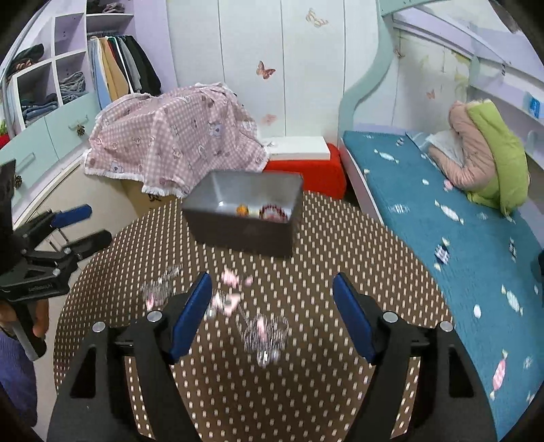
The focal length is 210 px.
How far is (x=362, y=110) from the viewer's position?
1212 millimetres

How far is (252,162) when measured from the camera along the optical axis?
3.969 feet

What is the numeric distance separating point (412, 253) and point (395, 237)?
0.036 meters

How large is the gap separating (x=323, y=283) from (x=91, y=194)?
1.045m

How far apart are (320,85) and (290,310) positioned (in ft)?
4.601

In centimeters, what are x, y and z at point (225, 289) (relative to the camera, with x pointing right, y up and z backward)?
(-5.4, -8.0, -23.6)

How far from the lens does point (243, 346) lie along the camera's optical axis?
0.183 metres

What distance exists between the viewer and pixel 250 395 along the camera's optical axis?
145 mm

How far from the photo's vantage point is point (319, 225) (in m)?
0.303

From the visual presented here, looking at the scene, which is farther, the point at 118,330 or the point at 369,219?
the point at 369,219

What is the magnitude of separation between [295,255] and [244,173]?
13.7cm

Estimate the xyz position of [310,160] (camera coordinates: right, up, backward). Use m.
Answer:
(0.231, 0.367, -1.207)

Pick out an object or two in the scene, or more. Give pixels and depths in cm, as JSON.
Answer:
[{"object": "round brown polka-dot table", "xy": [340, 391], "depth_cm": 13.9}]

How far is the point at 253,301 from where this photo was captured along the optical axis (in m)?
0.221

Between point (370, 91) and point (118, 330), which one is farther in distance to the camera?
point (370, 91)

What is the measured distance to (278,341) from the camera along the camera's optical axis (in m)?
0.186

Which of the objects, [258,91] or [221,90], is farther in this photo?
[258,91]

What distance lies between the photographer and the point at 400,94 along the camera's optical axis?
1.075 metres
